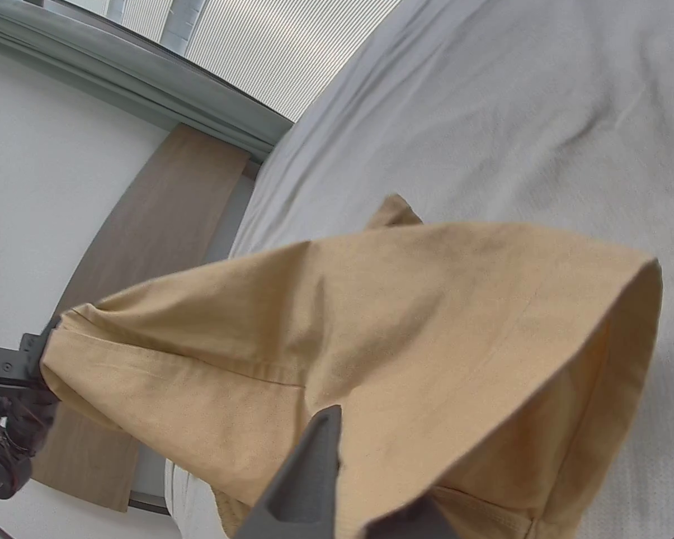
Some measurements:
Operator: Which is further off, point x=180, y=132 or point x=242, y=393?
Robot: Point x=180, y=132
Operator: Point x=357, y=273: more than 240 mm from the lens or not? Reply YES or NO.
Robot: NO
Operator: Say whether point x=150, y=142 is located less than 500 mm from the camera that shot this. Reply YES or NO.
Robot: NO
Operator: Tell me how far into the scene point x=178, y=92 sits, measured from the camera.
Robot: 1043 mm
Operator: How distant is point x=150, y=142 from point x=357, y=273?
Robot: 1480 mm
